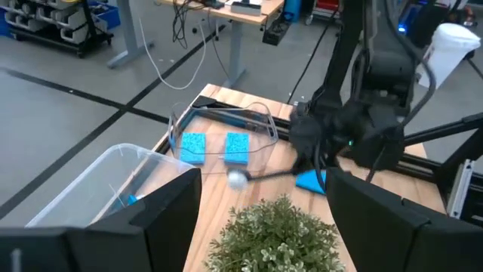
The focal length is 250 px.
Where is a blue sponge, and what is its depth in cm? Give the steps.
Pixel: (237, 139)
Endpoints: (225, 147), (248, 149)
Apparent size = √((248 − 225)² + (149 − 147)²) = 23 px
Real size ≈ 6.1 cm
Distance = focal length × real size ÷ apparent size = 250 × 6.1 ÷ 23 = 66.3 cm
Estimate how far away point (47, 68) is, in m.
2.35
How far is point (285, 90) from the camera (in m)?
2.52
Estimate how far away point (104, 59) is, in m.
2.60
